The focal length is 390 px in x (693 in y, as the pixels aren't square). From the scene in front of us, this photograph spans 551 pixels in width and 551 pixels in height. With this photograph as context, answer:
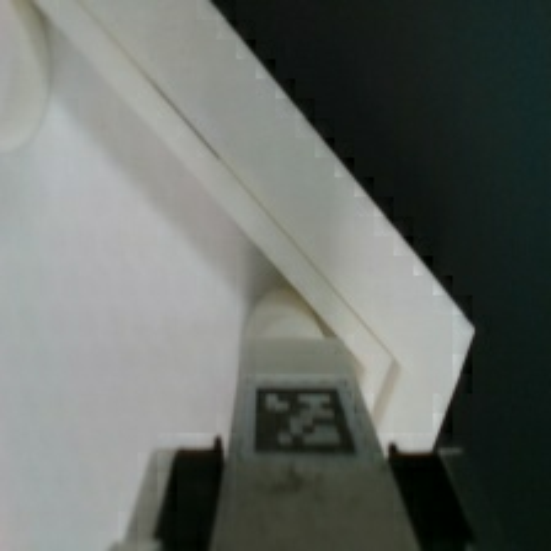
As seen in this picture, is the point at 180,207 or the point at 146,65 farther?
the point at 180,207

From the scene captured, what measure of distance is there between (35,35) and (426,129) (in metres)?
0.143

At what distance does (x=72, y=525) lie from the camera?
150 mm

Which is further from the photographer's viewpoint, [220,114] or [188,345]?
[188,345]

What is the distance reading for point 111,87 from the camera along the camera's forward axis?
13.7 centimetres

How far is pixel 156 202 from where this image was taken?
14.3 cm

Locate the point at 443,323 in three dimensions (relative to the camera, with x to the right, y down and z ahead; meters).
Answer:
(0.057, 0.010, 0.135)

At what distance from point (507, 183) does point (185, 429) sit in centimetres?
14.4

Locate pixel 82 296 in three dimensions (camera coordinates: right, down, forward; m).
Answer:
(-0.072, 0.005, 0.143)

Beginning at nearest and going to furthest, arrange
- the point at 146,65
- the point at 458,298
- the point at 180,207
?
1. the point at 146,65
2. the point at 180,207
3. the point at 458,298

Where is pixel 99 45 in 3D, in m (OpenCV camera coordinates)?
(-0.051, -0.036, 0.111)

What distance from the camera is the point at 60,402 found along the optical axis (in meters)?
0.145

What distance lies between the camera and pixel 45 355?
0.143 m

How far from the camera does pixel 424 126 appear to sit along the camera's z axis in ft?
0.509

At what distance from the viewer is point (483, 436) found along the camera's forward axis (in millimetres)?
172

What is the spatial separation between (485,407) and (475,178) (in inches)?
2.24

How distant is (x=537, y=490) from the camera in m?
0.179

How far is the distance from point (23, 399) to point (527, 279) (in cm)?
20.4

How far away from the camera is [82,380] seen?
146mm

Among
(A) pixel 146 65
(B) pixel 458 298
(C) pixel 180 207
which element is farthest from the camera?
(B) pixel 458 298

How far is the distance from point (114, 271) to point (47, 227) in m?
0.024

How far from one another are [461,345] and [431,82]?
0.059 m

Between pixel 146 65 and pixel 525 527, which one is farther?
pixel 525 527
